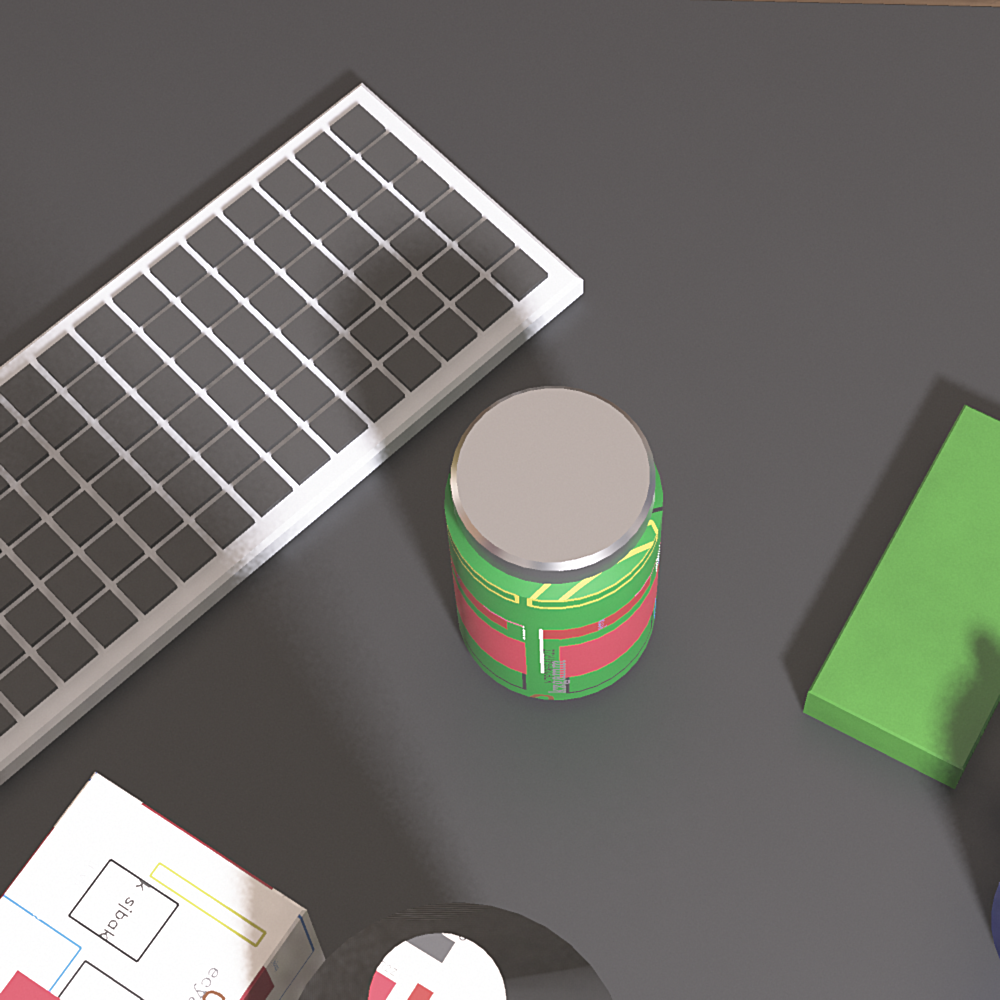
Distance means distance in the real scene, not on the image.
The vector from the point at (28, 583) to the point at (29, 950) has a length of 28.2cm.
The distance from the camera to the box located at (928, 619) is 87.5cm.
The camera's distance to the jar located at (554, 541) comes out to 78.6cm.
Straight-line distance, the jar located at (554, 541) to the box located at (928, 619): 16.6cm.
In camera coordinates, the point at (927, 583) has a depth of 88.1cm.
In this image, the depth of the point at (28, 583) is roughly 89.8cm.
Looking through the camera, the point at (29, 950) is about 63.5cm away.
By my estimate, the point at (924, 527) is 89.0cm from the camera.
